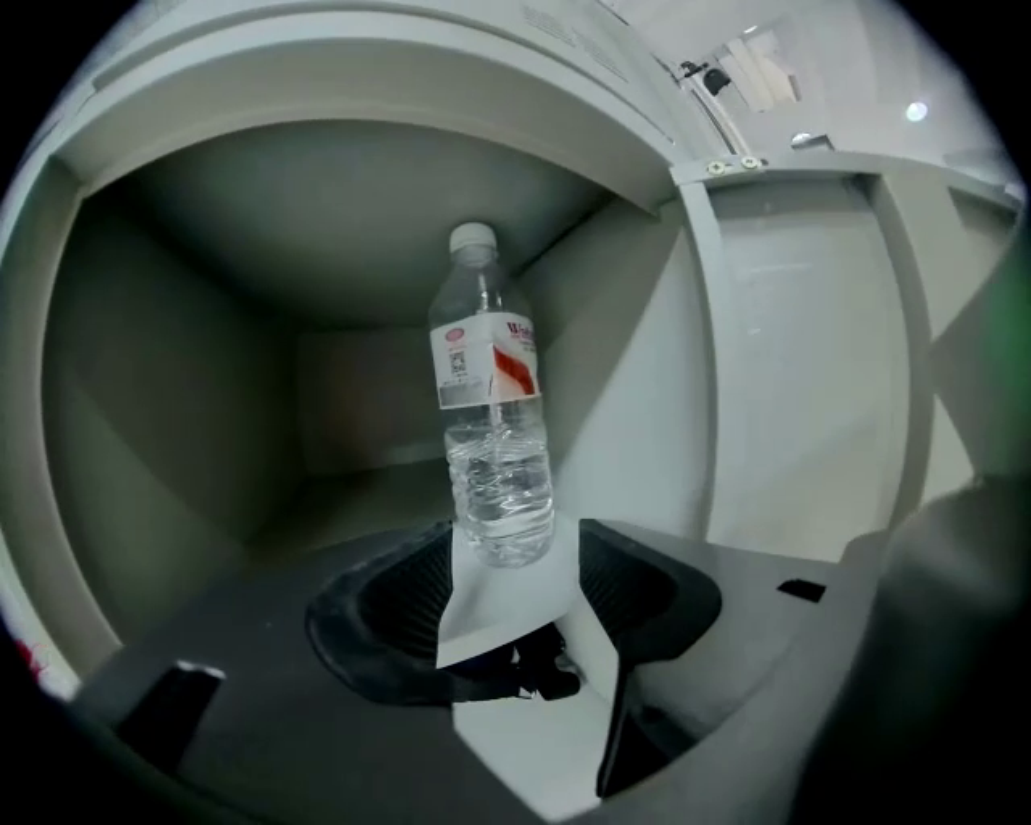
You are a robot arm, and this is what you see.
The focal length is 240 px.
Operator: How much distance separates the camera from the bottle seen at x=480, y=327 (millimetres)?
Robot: 130 millimetres
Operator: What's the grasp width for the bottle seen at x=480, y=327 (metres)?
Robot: 0.063 metres
